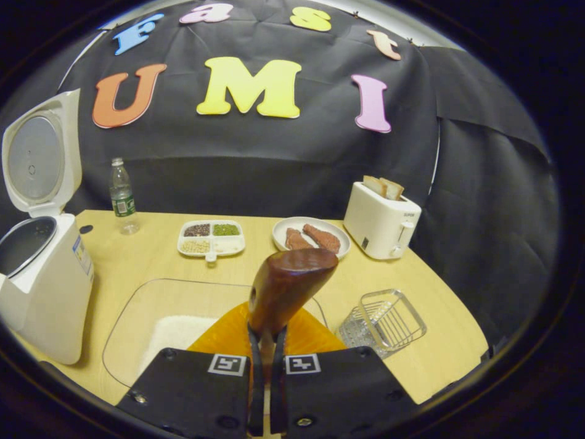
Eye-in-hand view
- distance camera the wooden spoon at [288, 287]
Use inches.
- 2.9 inches.
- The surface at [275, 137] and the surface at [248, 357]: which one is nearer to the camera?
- It's the surface at [248, 357].
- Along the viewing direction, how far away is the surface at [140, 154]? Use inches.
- The camera is 19.5 inches from the surface at [140, 154].
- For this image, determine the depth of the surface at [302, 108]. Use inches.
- 23.9 inches.
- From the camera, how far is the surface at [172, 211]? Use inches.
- It's roughly 24.5 inches from the lens.
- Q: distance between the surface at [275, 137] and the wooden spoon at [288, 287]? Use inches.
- approx 25.9 inches
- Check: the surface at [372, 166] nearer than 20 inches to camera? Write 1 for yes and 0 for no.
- 0
